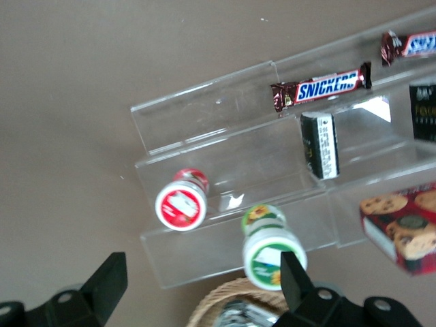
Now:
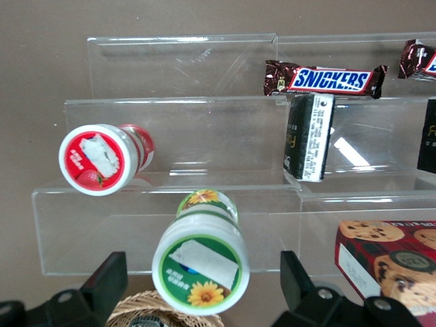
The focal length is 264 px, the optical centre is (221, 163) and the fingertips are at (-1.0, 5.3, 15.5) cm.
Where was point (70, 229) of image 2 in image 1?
[172, 254]
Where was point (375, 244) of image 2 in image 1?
[385, 216]
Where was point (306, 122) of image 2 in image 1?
[316, 138]
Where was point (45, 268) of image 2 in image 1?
[162, 284]
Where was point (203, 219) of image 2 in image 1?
[267, 232]
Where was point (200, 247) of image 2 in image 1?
[271, 250]
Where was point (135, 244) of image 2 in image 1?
[218, 253]
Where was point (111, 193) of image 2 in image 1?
[197, 226]
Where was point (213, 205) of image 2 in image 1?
[268, 217]
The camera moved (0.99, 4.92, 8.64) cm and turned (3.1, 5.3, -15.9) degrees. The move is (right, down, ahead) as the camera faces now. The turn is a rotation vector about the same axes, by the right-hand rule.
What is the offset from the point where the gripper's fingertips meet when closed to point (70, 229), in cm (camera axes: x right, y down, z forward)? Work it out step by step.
In image 1: (172, 254)
Lens distortion: small
With the camera's turn undone = (172, 254) rotated by (-3.1, -5.3, 15.9) degrees = (119, 251)
Parallax in x = 119 − 70 = 49 px
Pixels from centre = 119 − 221 = -102 px
Depth = (focal length × move right − pixels from centre × move ahead) ÷ parallax = (264 × 0.99 − (-102) × 8.64) ÷ 49 = (261.36 − (-881.28)) ÷ 49 = 1142.64 ÷ 49 = 23.3 cm
Right of the camera ≈ -13.5 cm
Down from the camera ≈ 5.9 cm
From the fingertips = (right, down, depth) − fingertips = (-13.5, 5.9, 23.3) − (-1.0, 5.3, 15.5) = (-12.5, 0.6, 7.8) cm
Between the fingers? no
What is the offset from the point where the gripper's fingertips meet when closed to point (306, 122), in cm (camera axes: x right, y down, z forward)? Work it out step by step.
In image 1: (316, 138)
Lens distortion: small
With the camera's turn undone = (316, 138) rotated by (-3.1, -5.3, 15.9) degrees = (291, 176)
Parallax in y = 176 − 122 = 54 px
Pixels from centre = 176 − 163 = 13 px
Depth = (focal length × move down − pixels from centre × move ahead) ÷ parallax = (264 × 4.92 − 13 × 8.64) ÷ 54 = (1298.88 − 112.32) ÷ 54 = 1186.56 ÷ 54 = 22.0 cm
Right of the camera = (x − centre x) × depth ÷ focal length = (306 − 221) × 22.0 ÷ 264 = 7.1 cm
Down from the camera = (y − centre y) × depth ÷ focal length = (122 − 163) × 22.0 ÷ 264 = -3.4 cm
From the fingertips = (right, down, depth) − fingertips = (7.1, -3.4, 22.0) − (-1.0, 5.3, 15.5) = (8.1, -8.7, 6.5) cm
Between the fingers? no
